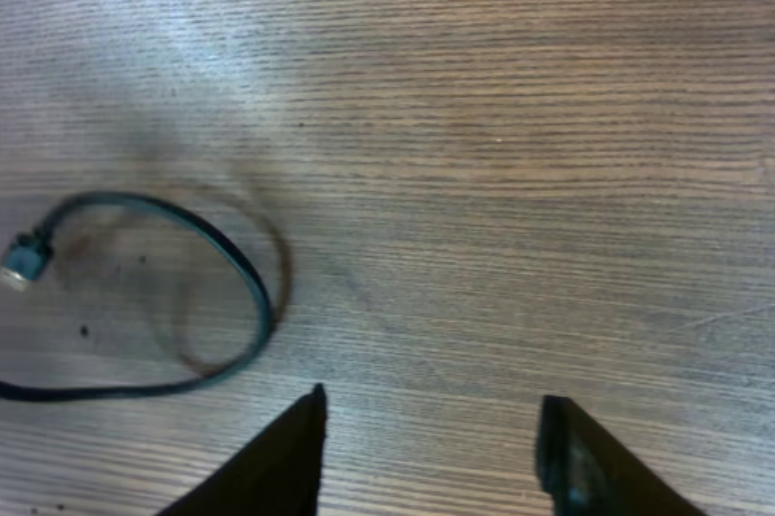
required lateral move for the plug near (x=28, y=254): left
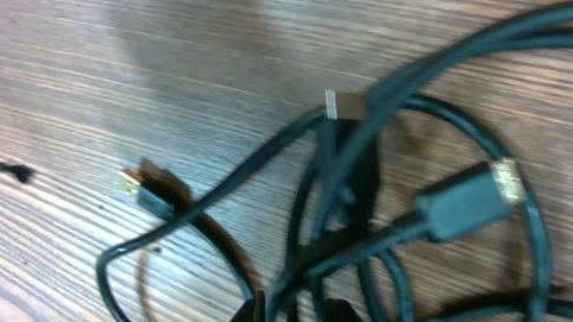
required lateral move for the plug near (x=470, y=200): right
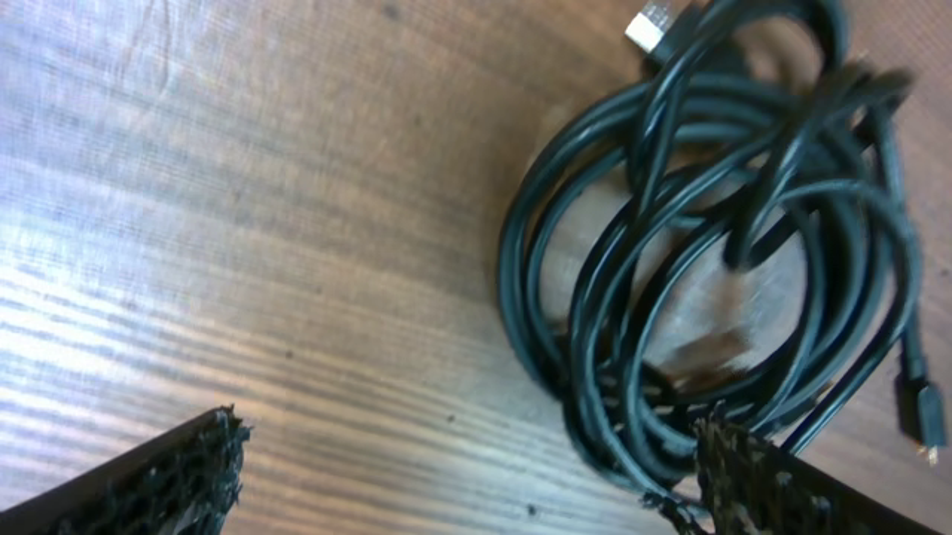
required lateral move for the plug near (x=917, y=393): right
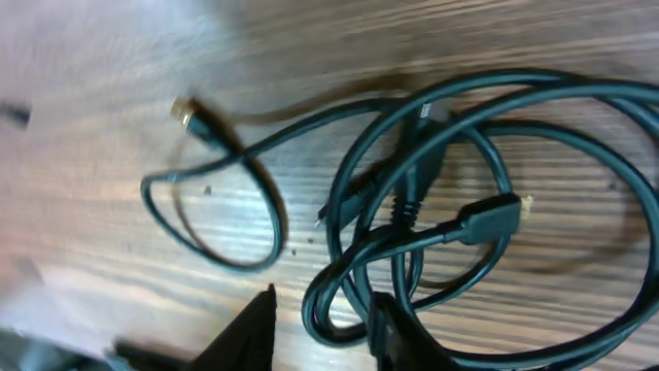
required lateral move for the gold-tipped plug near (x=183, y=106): left
